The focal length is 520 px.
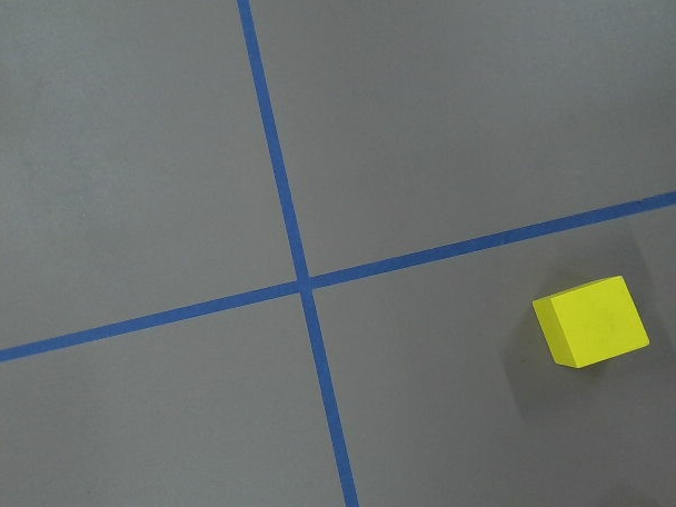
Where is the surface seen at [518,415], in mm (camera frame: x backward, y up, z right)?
(-389, -123, 137)

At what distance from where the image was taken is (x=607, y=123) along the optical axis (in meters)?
0.405

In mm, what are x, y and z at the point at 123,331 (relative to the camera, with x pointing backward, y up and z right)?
(-426, -65, -177)

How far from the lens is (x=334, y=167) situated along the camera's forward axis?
1.390 ft

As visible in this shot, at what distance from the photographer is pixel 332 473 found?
15.65 inches

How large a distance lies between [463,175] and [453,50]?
0.105 m

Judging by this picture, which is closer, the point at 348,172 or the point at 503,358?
the point at 503,358

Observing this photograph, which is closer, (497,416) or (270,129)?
(497,416)

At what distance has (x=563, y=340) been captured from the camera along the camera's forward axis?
1.157 ft

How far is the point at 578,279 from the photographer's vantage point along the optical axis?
39.5 centimetres

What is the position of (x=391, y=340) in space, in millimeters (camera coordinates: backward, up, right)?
(-404, -69, 42)

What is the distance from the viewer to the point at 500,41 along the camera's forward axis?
0.421 meters

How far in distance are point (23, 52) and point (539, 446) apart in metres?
0.547

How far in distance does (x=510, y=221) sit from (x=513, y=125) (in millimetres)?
78

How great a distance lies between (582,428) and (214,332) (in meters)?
0.293

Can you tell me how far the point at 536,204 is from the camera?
15.91 inches

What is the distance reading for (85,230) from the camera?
43.9 centimetres

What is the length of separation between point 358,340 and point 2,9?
1.439ft

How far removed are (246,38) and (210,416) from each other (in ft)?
1.039

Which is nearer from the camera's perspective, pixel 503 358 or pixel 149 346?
pixel 503 358

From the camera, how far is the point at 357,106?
1.402 feet
